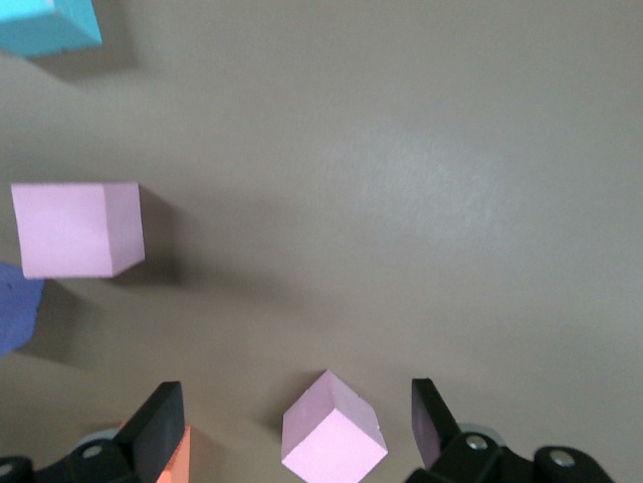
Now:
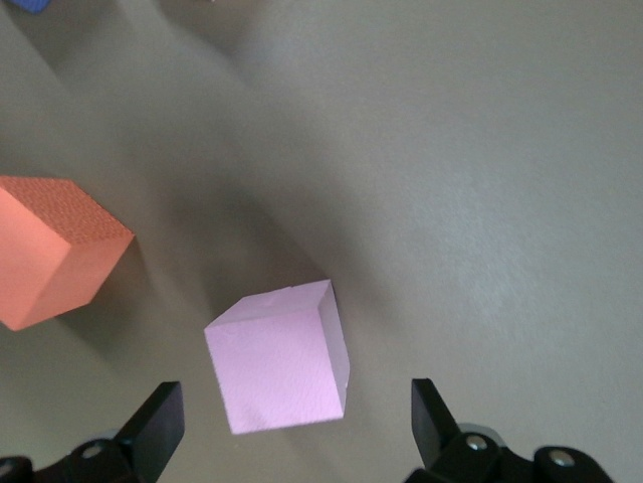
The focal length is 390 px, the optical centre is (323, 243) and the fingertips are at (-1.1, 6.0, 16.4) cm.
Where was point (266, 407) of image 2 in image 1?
[344, 475]
